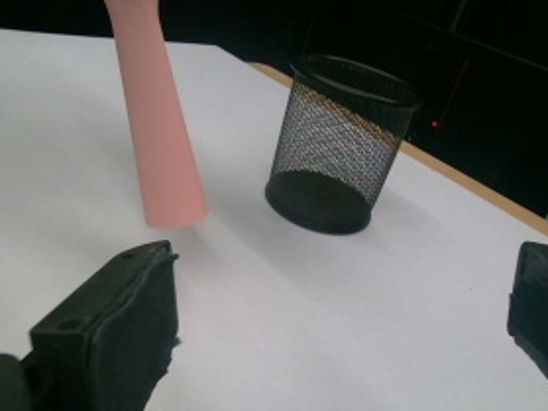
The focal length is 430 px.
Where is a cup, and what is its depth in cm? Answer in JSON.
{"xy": [350, 107], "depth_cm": 25.0}
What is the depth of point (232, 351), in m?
0.19
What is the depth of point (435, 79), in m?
1.89
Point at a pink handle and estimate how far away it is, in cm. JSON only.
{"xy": [175, 203], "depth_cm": 19.5}
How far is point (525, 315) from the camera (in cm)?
8.9
